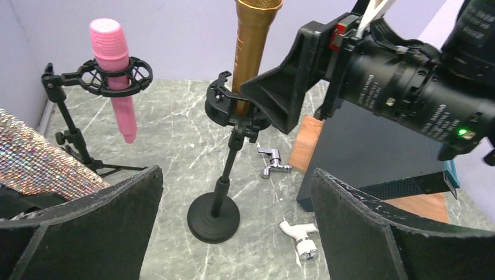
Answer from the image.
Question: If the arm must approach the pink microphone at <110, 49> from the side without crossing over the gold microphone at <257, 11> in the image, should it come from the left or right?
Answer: Left.

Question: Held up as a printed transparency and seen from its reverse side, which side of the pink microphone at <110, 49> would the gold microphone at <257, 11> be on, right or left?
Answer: Left.

